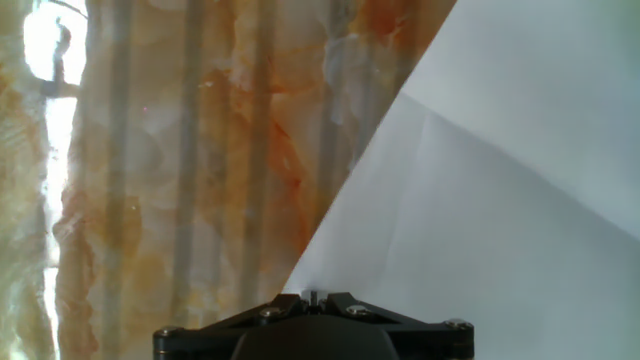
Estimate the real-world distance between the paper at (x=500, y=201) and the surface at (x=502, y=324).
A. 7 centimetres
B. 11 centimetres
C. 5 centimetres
A. 7 centimetres
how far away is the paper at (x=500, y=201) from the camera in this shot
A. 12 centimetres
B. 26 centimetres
B. 26 centimetres
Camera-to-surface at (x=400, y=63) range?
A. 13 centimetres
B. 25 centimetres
B. 25 centimetres
